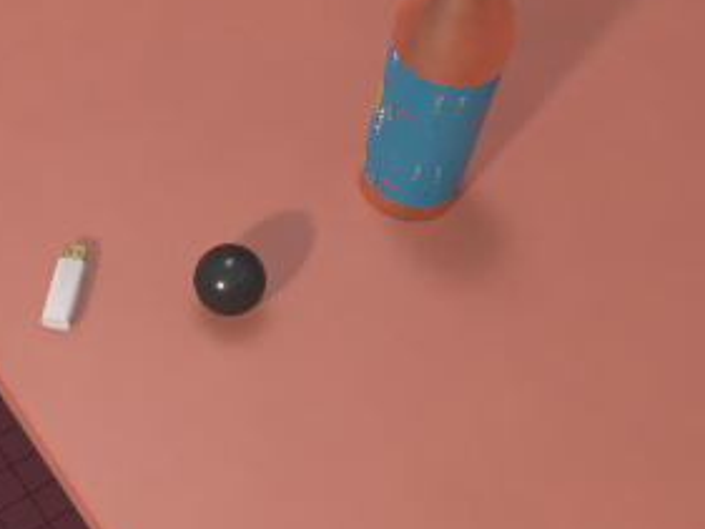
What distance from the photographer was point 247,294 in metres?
0.61

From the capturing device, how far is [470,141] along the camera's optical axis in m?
0.65

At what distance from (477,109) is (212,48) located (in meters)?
0.21

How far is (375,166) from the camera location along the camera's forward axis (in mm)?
678

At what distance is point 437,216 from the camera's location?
70.3 cm

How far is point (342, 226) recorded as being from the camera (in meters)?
0.69

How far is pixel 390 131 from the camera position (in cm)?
65.0

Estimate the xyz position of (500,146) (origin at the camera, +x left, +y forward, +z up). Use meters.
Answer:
(-0.092, 0.745, 0.074)

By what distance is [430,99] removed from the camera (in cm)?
61.7

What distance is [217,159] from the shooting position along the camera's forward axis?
0.70 meters

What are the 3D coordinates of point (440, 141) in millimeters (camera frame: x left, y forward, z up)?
(-47, 641, 67)
